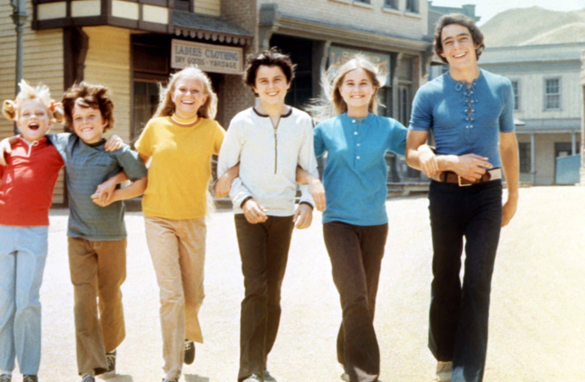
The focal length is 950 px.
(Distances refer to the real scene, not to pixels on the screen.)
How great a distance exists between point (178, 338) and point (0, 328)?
106cm

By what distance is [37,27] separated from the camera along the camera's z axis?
61.1 feet

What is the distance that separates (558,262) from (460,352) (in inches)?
196

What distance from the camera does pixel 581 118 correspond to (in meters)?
41.3

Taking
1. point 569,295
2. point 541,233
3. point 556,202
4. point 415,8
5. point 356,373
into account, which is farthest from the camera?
point 415,8

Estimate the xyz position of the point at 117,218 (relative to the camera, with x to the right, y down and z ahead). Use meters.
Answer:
(-1.05, 0.17, 5.69)

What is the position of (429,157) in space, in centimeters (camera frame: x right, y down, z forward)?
(75, -18, 521)

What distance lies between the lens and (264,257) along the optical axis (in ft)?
17.8

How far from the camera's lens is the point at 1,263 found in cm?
555

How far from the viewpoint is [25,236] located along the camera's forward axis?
556cm

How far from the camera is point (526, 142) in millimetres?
48843

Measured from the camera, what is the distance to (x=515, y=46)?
160 ft

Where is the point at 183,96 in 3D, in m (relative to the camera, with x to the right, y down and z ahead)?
(-0.65, -0.56, 5.65)

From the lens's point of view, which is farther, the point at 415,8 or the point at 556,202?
the point at 415,8

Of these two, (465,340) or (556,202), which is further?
(556,202)

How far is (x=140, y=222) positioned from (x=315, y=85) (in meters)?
10.1

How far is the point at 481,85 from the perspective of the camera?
215 inches

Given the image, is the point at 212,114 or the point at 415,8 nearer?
the point at 212,114

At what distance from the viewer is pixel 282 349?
658 centimetres

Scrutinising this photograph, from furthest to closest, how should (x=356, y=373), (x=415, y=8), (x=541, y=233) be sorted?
(x=415, y=8), (x=541, y=233), (x=356, y=373)

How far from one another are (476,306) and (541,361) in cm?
128

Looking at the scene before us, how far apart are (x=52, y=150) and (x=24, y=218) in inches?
18.1

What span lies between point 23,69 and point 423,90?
15.2m
